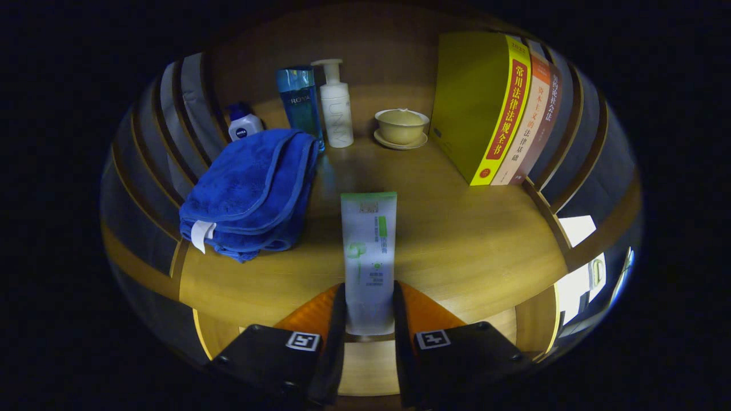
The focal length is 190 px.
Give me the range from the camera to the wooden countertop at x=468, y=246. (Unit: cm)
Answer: 17.9 cm.
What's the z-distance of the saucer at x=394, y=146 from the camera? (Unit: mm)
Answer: 286 mm.
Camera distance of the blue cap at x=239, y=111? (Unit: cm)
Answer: 21.7 cm.
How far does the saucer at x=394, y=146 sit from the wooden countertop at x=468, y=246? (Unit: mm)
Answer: 208 mm.
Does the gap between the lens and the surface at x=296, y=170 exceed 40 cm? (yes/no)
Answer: No.
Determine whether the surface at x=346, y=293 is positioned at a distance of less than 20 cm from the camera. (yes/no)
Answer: Yes.
